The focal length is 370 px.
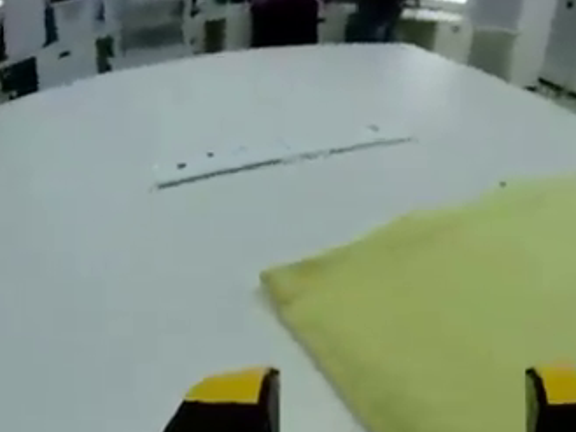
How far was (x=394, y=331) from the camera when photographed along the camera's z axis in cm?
19.1

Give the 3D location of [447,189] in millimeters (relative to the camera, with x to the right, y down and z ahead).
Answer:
(146, -25, 321)

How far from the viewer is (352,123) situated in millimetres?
448

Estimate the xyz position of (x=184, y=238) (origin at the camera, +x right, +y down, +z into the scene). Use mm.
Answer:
(-79, 17, 274)

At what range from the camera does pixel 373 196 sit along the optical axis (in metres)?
0.312

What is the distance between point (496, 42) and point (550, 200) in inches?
155.93

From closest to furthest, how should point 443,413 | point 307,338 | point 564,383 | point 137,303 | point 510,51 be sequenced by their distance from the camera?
point 564,383 < point 443,413 < point 307,338 < point 137,303 < point 510,51

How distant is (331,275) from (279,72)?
0.522 meters

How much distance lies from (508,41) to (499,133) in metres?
3.812

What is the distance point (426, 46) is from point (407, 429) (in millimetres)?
2942

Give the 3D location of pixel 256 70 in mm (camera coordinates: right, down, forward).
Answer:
(-72, -269, 669)

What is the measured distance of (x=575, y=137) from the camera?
1.476 ft

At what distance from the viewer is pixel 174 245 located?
10.56 inches

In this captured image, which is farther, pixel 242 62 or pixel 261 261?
pixel 242 62

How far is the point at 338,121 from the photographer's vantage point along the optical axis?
0.451m

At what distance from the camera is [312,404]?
0.541 ft

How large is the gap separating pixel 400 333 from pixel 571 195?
263 mm

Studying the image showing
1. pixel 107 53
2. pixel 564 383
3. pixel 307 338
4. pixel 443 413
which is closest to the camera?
pixel 564 383

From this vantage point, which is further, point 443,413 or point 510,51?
point 510,51

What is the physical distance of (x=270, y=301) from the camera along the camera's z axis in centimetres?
22.2

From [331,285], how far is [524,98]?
25.15 inches

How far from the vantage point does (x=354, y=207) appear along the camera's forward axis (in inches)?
11.80

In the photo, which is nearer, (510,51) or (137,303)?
(137,303)
